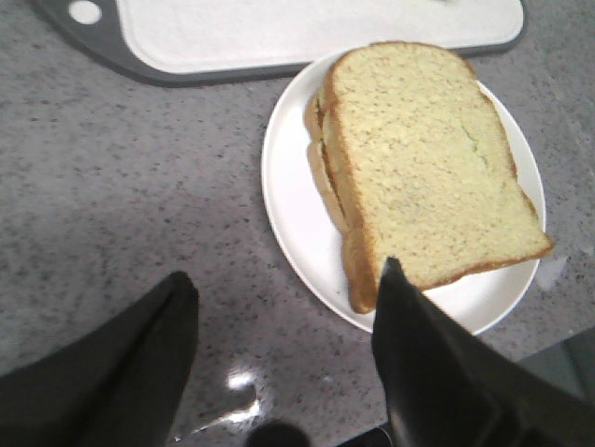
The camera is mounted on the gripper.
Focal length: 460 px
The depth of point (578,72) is 365 millimeters.
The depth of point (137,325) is 88 millimeters.
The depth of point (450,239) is 251 millimeters.
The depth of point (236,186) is 254 millimeters.
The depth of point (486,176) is 265 millimeters.
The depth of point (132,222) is 232 millimeters.
